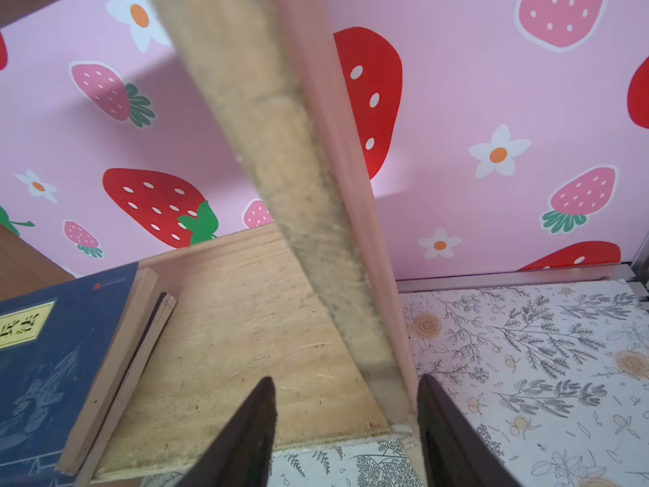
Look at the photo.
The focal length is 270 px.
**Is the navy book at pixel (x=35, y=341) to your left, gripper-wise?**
Yes.

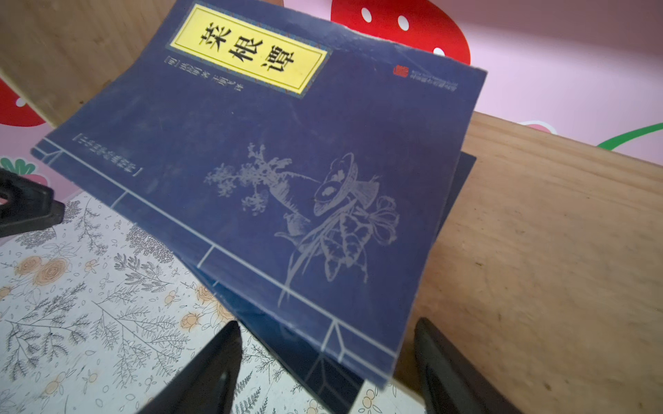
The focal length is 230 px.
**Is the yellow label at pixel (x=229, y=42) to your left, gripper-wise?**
Yes.

